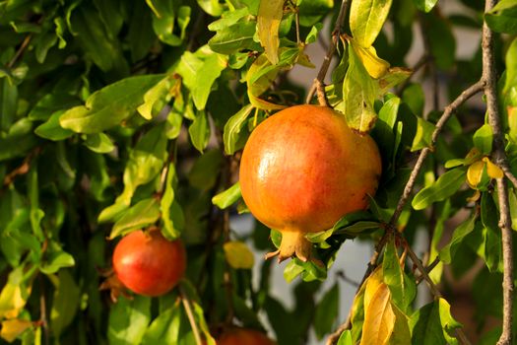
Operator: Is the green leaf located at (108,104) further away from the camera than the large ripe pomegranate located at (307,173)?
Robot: Yes
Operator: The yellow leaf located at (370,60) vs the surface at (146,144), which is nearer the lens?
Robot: That would be the yellow leaf located at (370,60).
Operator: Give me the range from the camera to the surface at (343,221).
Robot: Roughly 77.7 centimetres.
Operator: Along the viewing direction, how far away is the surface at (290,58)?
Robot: Somewhere near 79.5 centimetres.
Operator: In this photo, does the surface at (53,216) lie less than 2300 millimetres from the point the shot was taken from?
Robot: Yes
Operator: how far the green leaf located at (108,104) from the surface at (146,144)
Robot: 6.2 centimetres or so.
